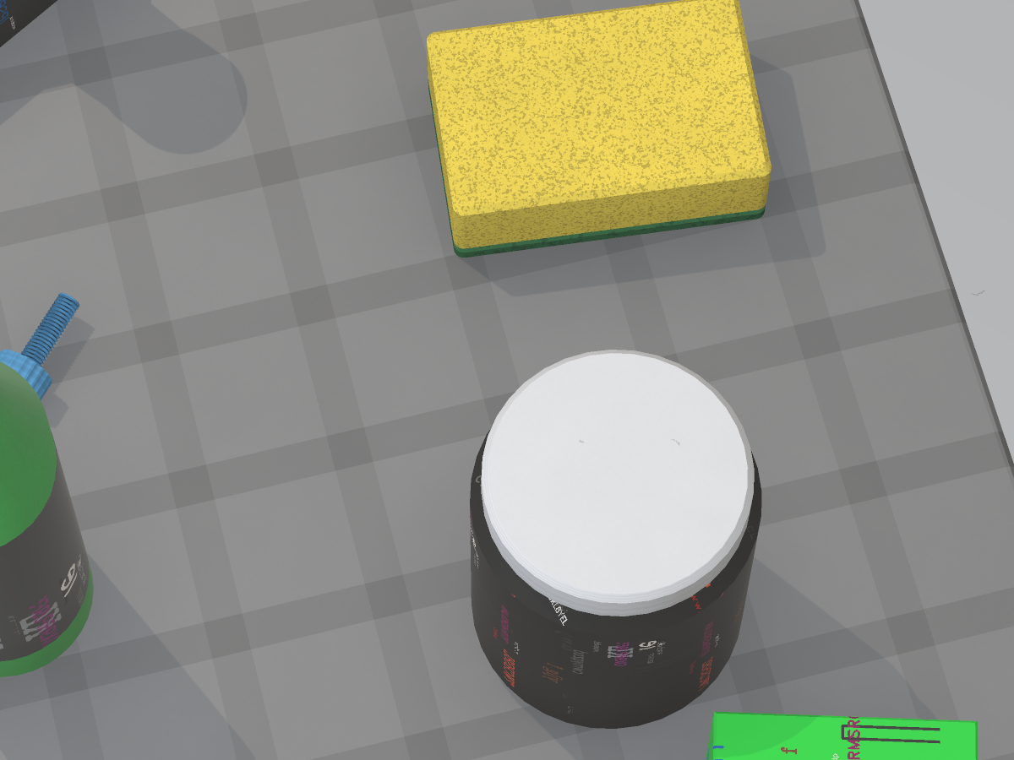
1. Give the depth of the spot at (100, 523) relative to the camera.
1.177 m
2. Looking at this photo, what's the depth of the jar at pixel (613, 538)?
1.054 m
3. Need depth of the bolt at pixel (41, 344) from the camera.
1.187 m
4. how far between the bolt at pixel (41, 344) and the sponge at pixel (597, 126)
0.191 m
